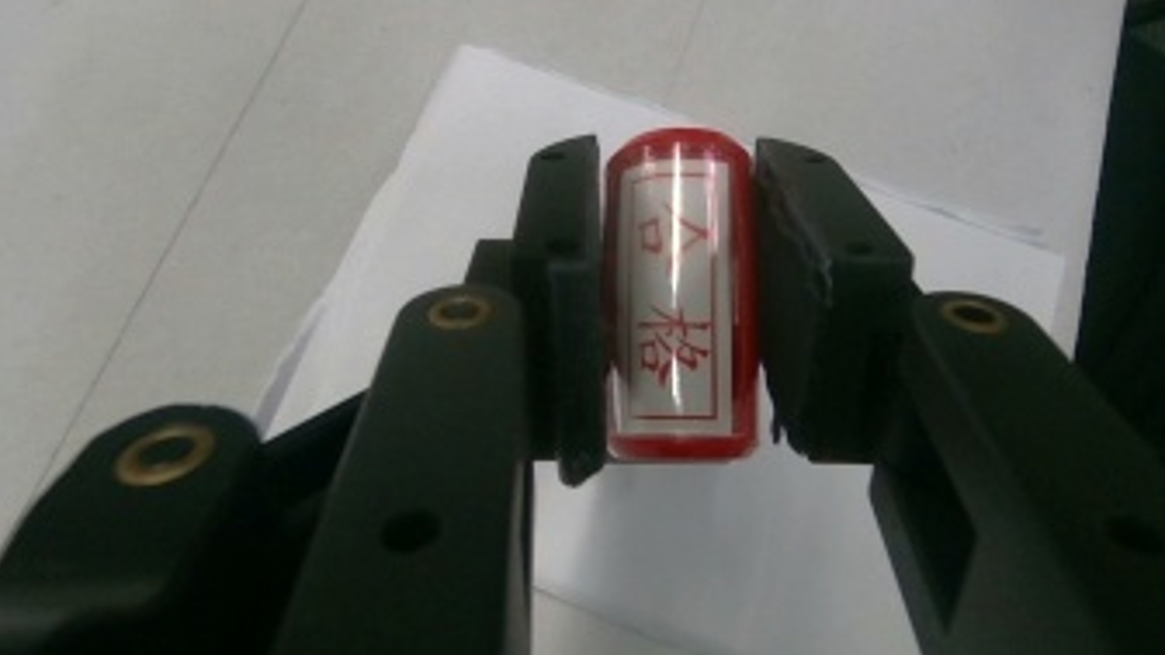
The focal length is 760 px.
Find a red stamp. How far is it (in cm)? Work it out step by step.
Position in the image: (681, 289)
Opposite edges: (676, 129), (684, 458)
Size in the image = √((684 − 676)² + (458 − 129)²) = 329 px
Actual size ≈ 4.6 cm
Depth = focal length × actual size ÷ size in the image = 760 × 4.6 ÷ 329 = 10.6 cm
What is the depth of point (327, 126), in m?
0.174
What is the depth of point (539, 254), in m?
0.086
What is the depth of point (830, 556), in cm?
15.6
